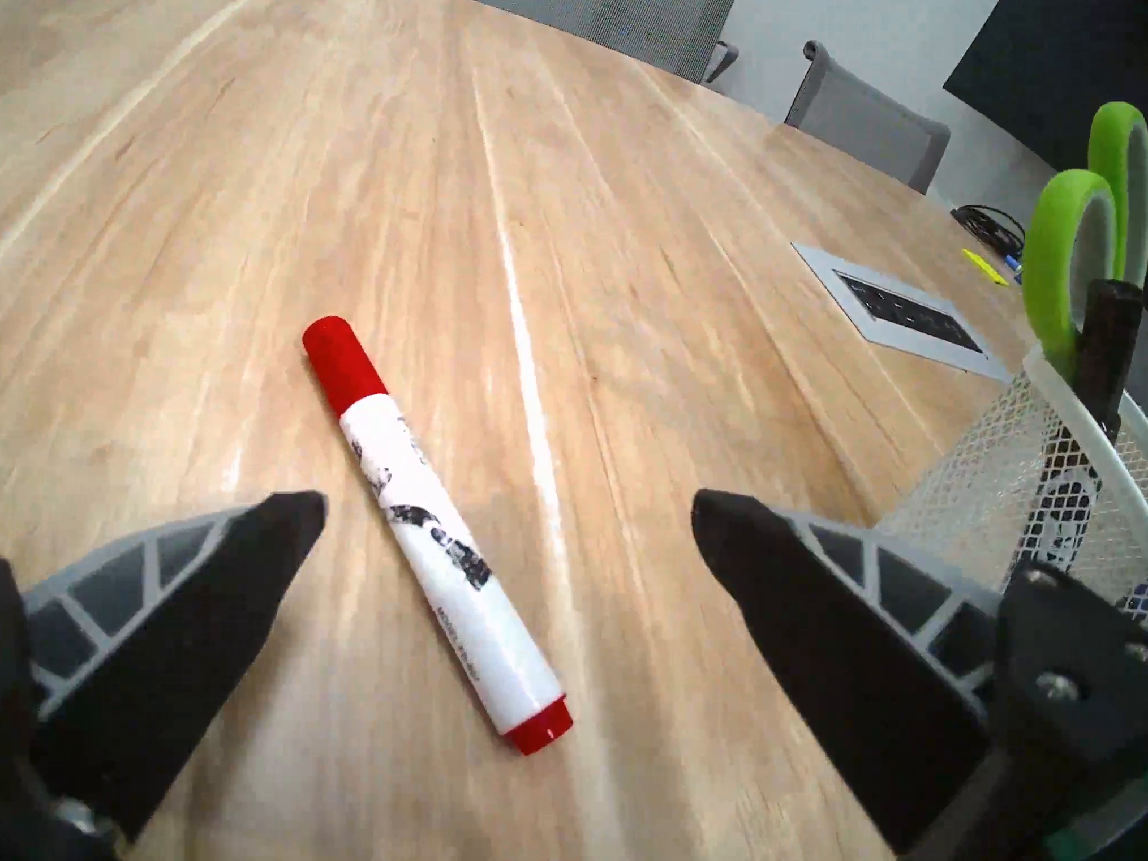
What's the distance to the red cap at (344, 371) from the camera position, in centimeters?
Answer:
Roughly 16.5 cm
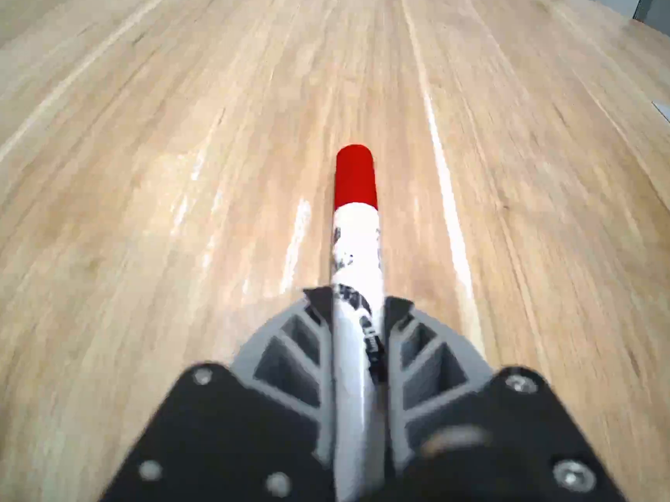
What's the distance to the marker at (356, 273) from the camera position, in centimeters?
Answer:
Roughly 11.7 cm
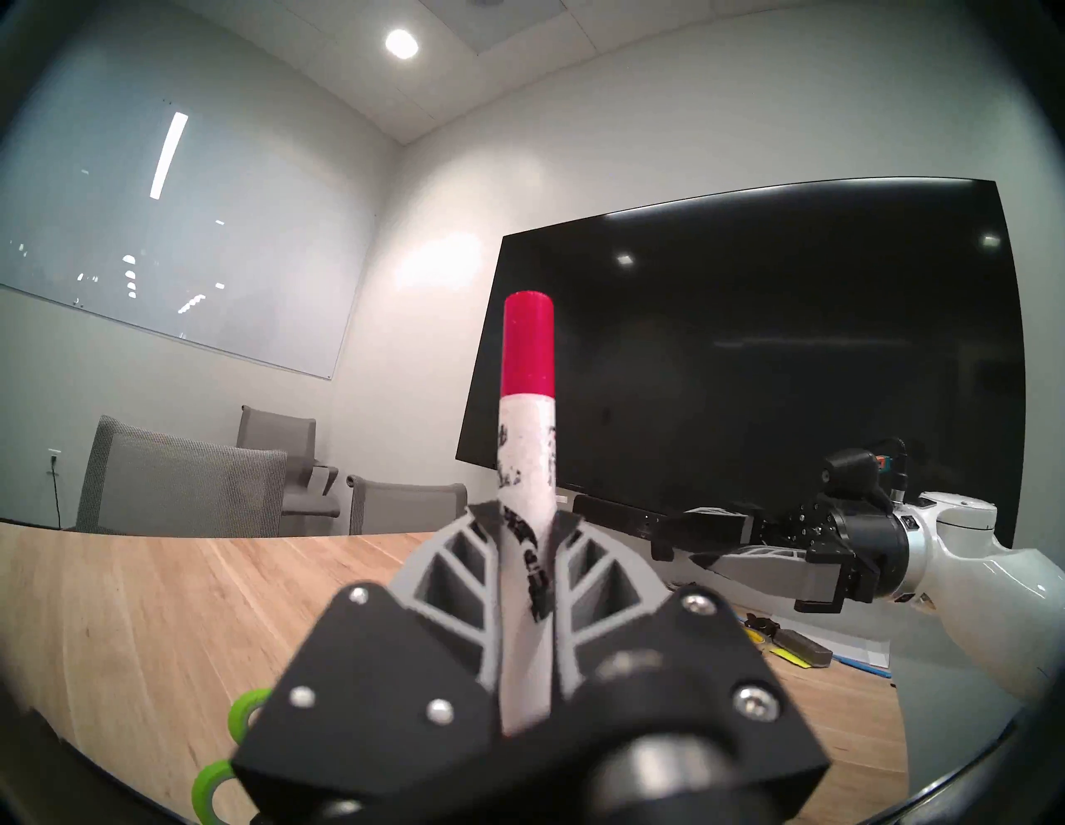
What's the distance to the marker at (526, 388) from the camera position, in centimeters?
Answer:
Roughly 11.7 cm
